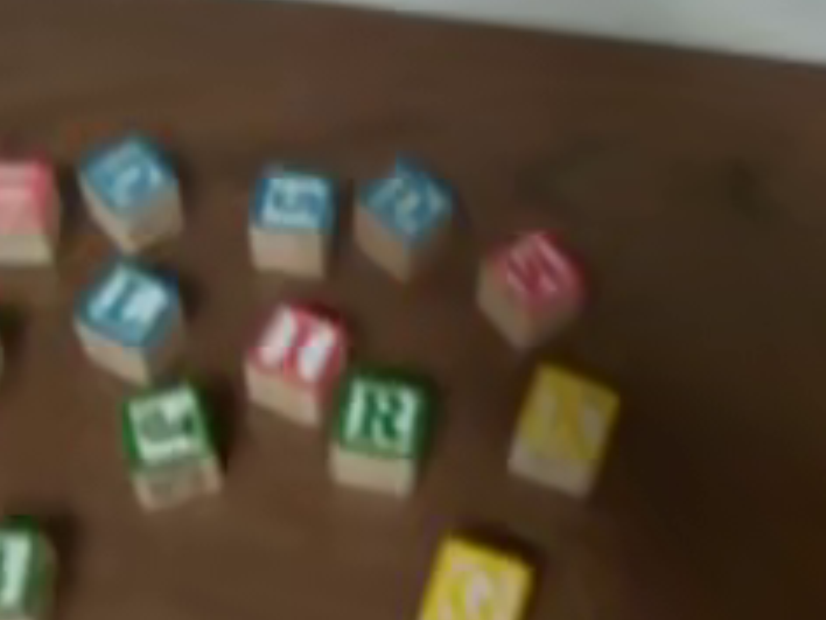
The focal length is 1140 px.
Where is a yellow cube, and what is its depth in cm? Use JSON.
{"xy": [484, 579], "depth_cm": 37.8}
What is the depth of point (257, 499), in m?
0.423
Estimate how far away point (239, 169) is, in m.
0.512
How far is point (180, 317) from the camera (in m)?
0.446
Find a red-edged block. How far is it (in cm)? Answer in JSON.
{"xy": [299, 355], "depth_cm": 42.4}
